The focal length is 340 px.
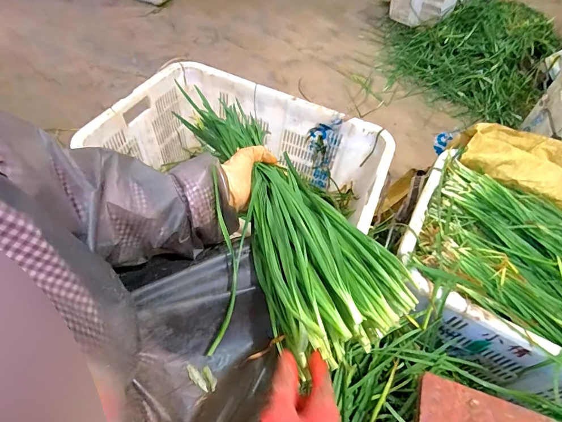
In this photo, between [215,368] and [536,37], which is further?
[536,37]

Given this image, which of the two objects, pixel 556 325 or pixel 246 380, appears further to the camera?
pixel 556 325

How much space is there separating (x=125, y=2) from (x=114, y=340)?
2140mm

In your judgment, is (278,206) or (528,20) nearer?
(278,206)

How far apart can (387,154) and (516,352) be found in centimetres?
49.2

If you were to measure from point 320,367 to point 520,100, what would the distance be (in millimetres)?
2020

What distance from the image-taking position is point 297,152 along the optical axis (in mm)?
1087

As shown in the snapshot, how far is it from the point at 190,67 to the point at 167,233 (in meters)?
0.76

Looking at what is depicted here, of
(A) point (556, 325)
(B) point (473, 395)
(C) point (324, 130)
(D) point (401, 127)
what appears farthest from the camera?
(D) point (401, 127)

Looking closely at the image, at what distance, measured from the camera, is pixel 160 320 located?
15.96 inches

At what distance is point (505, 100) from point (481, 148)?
1103mm

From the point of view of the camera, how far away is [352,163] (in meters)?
1.02

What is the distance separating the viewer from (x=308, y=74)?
1.72 metres

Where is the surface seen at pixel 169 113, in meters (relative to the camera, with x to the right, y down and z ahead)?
(-0.334, -0.290, 1.022)

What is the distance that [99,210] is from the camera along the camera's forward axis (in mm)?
366

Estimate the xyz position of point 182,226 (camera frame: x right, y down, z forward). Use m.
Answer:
(-0.121, 0.019, 0.423)

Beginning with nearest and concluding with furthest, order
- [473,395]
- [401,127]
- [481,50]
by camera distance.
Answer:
[473,395] < [401,127] < [481,50]

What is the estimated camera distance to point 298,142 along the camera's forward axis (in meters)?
1.06

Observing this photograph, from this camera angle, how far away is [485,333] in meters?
0.65

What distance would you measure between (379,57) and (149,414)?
79.85 inches

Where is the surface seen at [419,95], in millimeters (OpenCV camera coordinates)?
(703, -585, 1737)

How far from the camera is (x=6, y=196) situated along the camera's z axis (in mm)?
209

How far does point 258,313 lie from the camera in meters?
0.45
